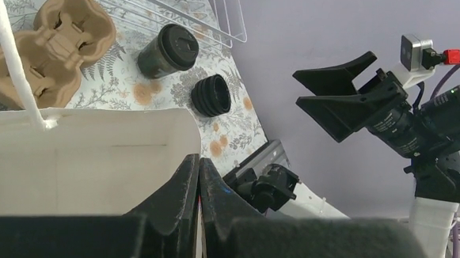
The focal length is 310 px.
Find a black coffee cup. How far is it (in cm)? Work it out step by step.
Location: (210, 93)
Endpoints: (204, 78), (216, 115)
Span in the image = sqrt((216 - 204)^2 + (115 - 78)^2) = 39 px
Physical span ≈ 8.5 cm
Depth = focal length * physical span / span in the image = 310 * 8.5 / 39 = 67.6 cm
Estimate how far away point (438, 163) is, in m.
0.43
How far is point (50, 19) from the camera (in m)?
0.45
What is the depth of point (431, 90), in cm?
66.0
